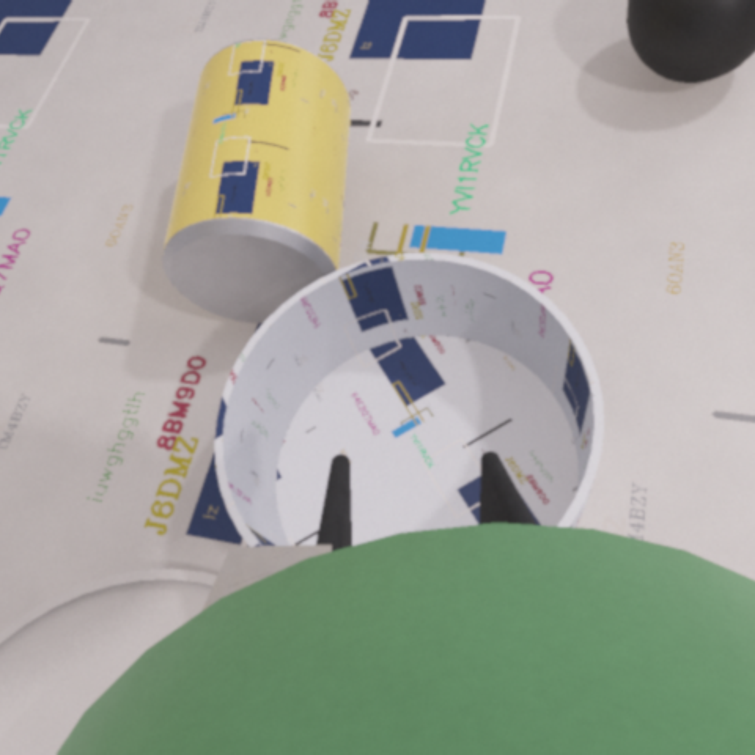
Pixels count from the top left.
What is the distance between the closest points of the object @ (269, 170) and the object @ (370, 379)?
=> 0.015m
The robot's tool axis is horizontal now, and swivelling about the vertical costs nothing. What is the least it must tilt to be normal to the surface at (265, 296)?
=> 0 degrees
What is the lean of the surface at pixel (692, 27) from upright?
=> 23 degrees
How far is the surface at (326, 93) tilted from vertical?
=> 30 degrees
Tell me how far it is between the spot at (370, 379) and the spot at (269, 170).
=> 0.097m
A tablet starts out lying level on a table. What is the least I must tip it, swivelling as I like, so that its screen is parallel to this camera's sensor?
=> 30 degrees
